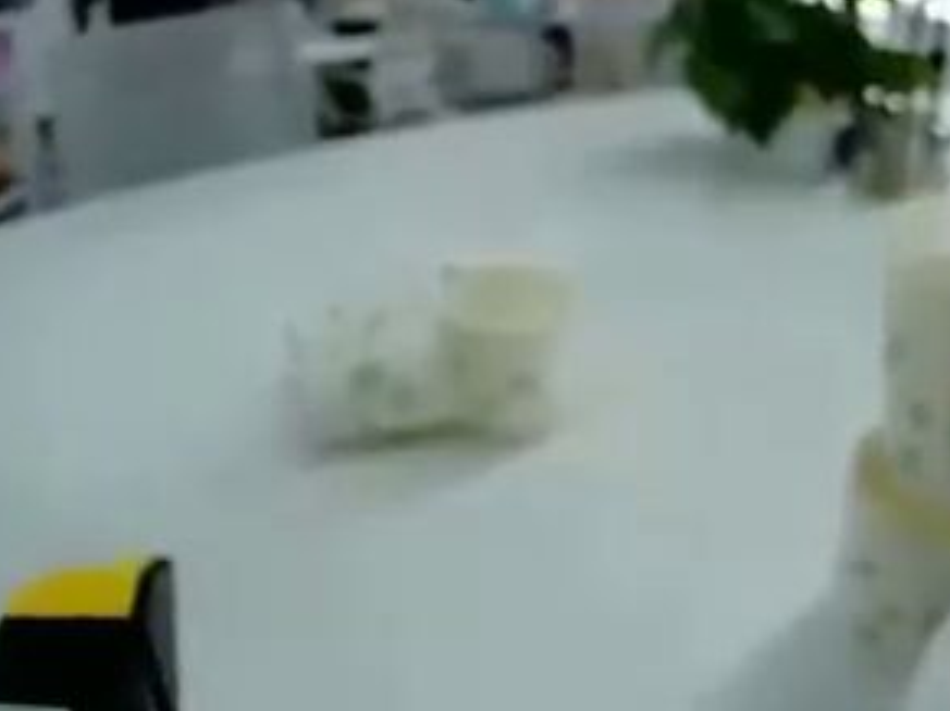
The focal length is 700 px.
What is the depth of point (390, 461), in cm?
38.1
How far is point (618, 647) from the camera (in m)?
0.26
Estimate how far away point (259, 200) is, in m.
0.86
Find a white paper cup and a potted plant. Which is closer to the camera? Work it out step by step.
White paper cup: pixel (504, 311), depth ≈ 39.3 cm
Potted plant: pixel (775, 53), depth ≈ 77.9 cm
Compare the depths: 39.3 < 77.9
Answer: white paper cup
